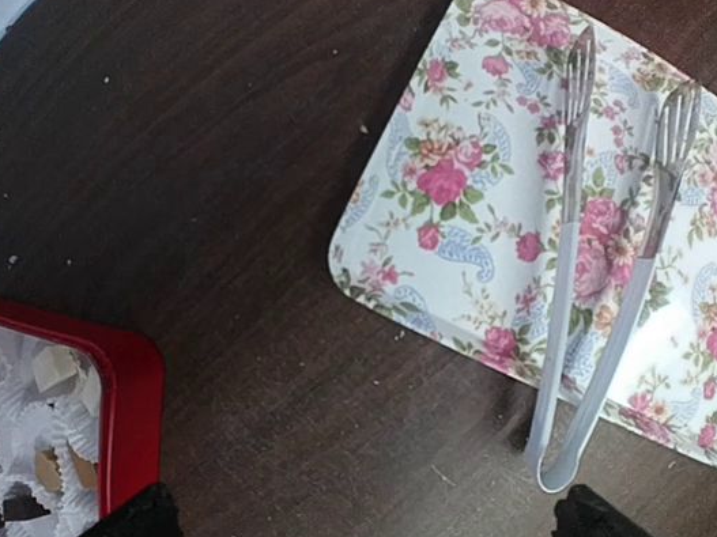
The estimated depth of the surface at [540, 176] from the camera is 0.23 meters.
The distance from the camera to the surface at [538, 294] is 0.23 meters.
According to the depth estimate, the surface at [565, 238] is 0.20 meters from the camera.
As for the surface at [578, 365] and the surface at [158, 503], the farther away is the surface at [578, 365].
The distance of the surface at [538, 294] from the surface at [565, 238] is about 0.04 meters.
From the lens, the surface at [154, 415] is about 0.23 meters away.
